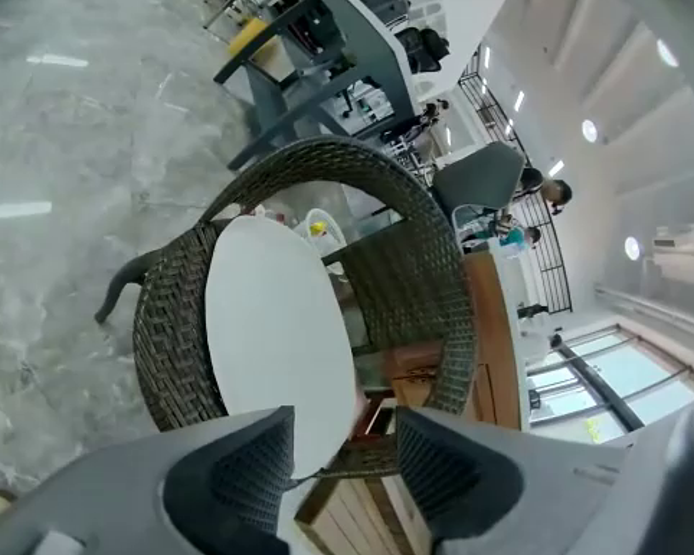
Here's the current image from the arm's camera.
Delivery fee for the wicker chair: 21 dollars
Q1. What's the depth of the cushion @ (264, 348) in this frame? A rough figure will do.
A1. 0.28 meters

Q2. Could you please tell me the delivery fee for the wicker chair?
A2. 21 dollars

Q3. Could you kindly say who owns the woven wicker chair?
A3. Sorry, the photo can't tell me that.

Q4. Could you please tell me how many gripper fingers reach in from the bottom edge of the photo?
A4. Two gripper fingers

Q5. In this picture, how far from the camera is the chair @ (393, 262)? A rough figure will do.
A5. 0.49 meters

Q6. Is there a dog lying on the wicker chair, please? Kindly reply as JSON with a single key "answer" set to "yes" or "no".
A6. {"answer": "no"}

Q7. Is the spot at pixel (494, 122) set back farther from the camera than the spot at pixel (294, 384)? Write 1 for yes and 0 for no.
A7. 1

